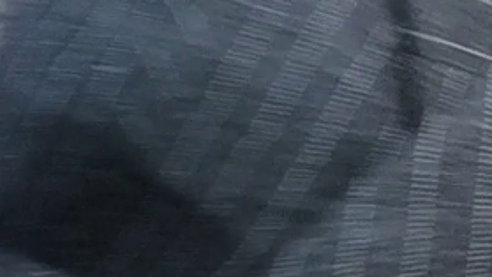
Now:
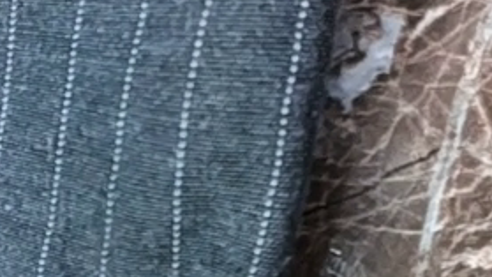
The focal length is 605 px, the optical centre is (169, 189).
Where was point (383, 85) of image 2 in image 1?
out of view
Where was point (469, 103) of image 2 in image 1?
out of view
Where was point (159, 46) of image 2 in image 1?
out of view
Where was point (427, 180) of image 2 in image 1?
out of view
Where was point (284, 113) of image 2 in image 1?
out of view
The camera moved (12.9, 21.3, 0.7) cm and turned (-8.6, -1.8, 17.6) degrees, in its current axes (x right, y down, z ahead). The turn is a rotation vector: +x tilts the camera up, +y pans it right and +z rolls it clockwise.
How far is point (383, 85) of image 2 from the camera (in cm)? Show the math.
Same point in image 1: out of view, so can't triangulate
Depth: about 7.9 cm
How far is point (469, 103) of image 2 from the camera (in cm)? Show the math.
Same point in image 1: out of view, so can't triangulate
Depth: about 7.4 cm
